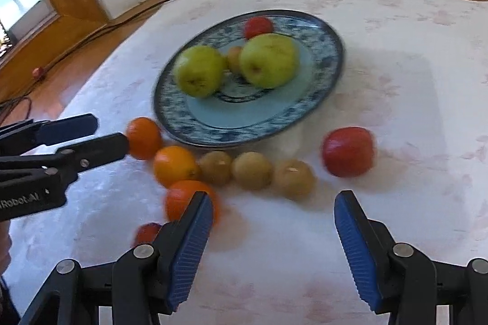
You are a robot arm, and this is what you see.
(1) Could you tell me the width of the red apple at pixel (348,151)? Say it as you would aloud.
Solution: thirty-three millimetres
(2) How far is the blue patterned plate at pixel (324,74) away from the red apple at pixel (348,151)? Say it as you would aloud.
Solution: eighty-five millimetres
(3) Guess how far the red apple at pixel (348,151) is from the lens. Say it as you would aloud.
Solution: one hundred fifty-four millimetres
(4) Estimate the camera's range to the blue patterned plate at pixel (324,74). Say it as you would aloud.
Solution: two hundred eighteen millimetres
